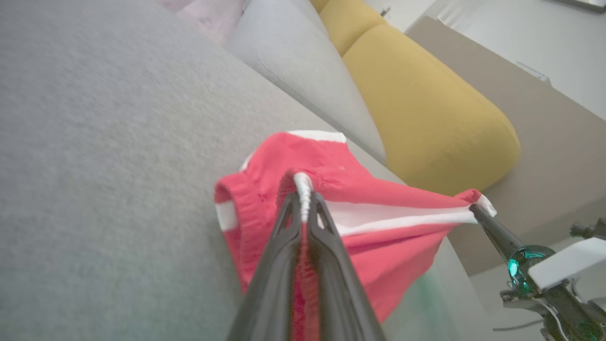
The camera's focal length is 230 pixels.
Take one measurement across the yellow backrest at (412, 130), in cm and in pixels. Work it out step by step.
True size: about 41.4 cm
Endpoints: (387, 161), (457, 75)
Size in pixels = sqrt((457 - 387)^2 + (161 - 75)^2) = 111 px
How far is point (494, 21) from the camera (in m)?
1.405
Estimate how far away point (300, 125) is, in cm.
33.2
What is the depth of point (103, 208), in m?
0.121
